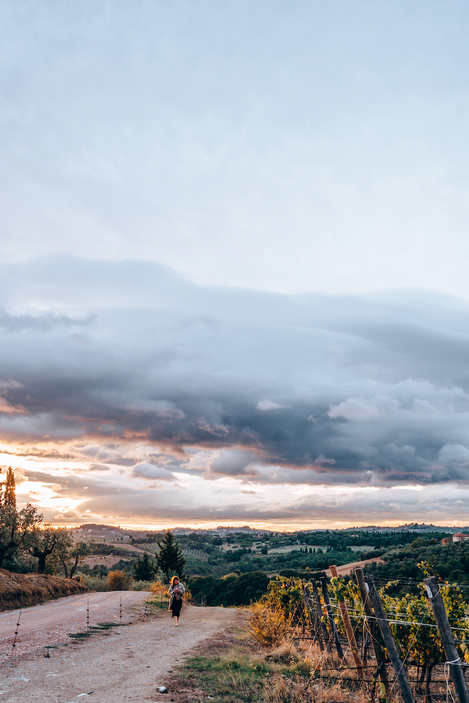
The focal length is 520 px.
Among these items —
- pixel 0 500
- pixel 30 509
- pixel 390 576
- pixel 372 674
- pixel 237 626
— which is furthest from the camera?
pixel 0 500

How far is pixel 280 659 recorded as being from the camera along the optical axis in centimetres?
1448

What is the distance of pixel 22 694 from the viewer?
32.8 ft

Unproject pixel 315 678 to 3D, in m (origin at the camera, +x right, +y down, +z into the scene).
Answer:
(1.85, 7.63, 11.93)

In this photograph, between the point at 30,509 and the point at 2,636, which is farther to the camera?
the point at 30,509

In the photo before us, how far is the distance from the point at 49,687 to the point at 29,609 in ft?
73.3

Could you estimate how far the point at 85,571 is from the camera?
6971 centimetres

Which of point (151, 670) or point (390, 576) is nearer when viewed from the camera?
point (151, 670)

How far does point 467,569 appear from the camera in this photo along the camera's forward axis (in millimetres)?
34802

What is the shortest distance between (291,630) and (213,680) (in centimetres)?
877

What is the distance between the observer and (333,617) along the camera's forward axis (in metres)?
14.8

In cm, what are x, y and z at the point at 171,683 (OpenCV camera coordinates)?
(-143, 747, 1133)

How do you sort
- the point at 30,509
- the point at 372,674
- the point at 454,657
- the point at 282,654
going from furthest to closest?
the point at 30,509 > the point at 282,654 > the point at 372,674 > the point at 454,657

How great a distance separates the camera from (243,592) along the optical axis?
49.8 m

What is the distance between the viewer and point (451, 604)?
11304 mm

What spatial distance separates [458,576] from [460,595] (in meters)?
23.8

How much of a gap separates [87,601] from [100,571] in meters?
41.1

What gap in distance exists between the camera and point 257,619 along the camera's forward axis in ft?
65.1

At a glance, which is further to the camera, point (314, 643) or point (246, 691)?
point (314, 643)

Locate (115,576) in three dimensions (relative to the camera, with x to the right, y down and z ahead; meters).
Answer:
(-11.56, 21.93, 48.91)

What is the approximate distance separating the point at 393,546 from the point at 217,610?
49032mm

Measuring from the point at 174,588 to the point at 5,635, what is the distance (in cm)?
800

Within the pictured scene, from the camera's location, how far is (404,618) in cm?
1241
